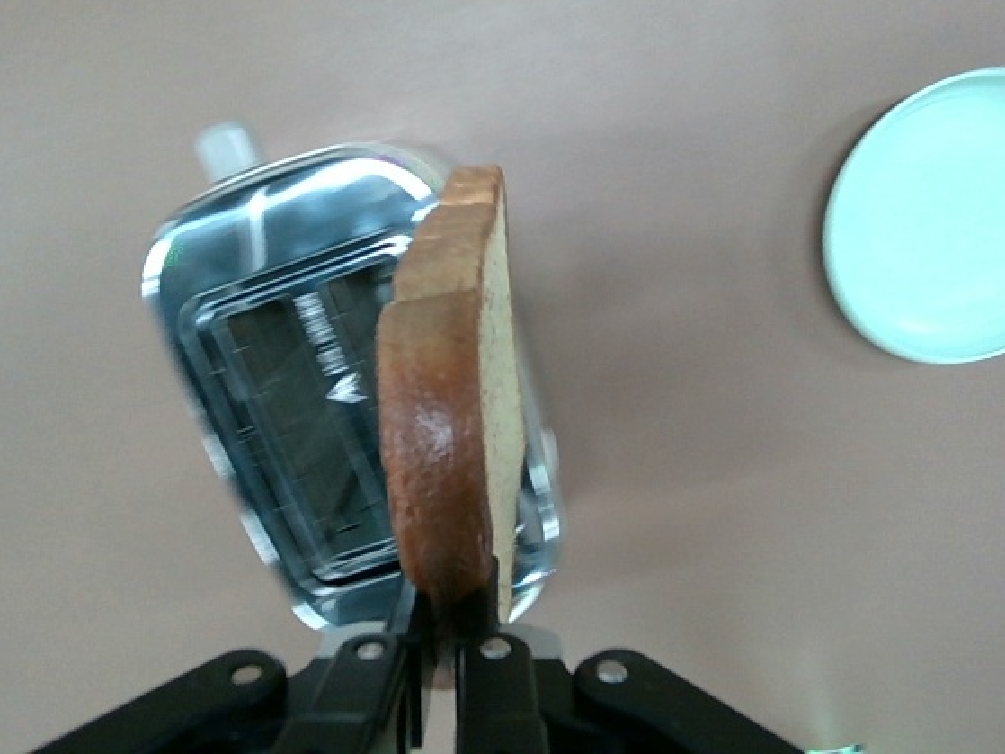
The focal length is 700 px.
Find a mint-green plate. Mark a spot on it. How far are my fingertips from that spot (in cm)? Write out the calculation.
Where the fingertips would meet: pixel (449, 593), depth ~ 16.4 cm
Mint-green plate: pixel (944, 209), depth ~ 48.6 cm
Forward = object depth - fingertip depth = 48.6 - 16.4 = 32.2 cm
Right of the fingertips ~ 32.8 cm
Down from the fingertips ~ -14.7 cm
Distance = sqrt(forward**2 + right**2 + down**2) = sqrt(32.2**2 + 32.8**2 + (-14.7)**2) = 48.3 cm
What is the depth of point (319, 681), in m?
0.11
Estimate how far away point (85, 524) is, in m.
0.56
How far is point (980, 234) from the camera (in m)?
0.49
